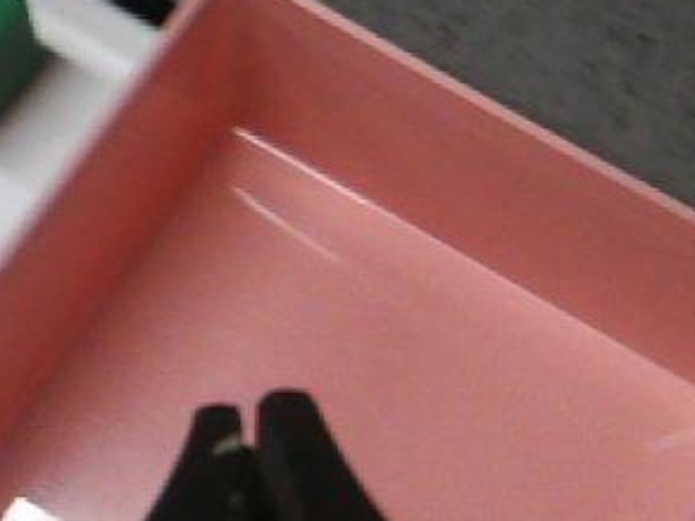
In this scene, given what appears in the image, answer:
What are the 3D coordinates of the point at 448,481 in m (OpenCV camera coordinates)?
(0.034, 0.075, 0.414)

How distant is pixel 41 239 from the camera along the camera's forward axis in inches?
12.70

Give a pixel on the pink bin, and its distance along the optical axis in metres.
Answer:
(496,343), 0.430 metres

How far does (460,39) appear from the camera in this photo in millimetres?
359

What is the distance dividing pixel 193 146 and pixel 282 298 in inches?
2.50

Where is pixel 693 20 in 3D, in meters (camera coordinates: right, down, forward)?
(0.107, -0.075, 0.372)

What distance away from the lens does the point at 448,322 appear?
1.408 feet

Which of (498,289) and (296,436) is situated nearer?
(296,436)

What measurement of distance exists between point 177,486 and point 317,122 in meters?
0.31

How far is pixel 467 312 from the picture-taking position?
431 millimetres

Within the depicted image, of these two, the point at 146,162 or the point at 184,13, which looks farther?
the point at 146,162

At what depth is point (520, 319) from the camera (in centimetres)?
43.3

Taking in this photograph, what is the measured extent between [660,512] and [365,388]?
0.356 feet

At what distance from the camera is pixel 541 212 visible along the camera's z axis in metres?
0.38

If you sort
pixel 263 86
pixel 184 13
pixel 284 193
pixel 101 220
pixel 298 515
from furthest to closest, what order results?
pixel 284 193
pixel 263 86
pixel 101 220
pixel 184 13
pixel 298 515

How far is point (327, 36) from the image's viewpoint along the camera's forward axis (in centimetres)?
35.0

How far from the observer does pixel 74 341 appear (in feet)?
1.33

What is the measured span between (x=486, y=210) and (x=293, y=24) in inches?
3.62
